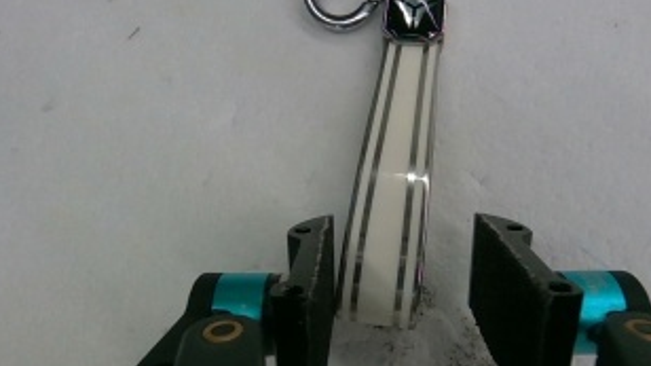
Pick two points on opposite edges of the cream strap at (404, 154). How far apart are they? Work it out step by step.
Physical size ≈ 1.6 cm
Edges: (363, 151), (432, 157)
Apparent size = √((432 - 363)² + (157 - 151)²) = 69 px
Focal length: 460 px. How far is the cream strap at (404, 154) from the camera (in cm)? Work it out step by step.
Depth = focal length × physical size / apparent size = 460 × 1.6 / 69 = 10.7 cm
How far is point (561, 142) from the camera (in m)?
0.119
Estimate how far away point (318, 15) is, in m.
0.128
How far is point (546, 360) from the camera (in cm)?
7.0
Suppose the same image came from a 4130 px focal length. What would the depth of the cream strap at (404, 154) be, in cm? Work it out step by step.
Depth = focal length × physical size / apparent size = 4130 × 1.6 / 69 = 95.8 cm
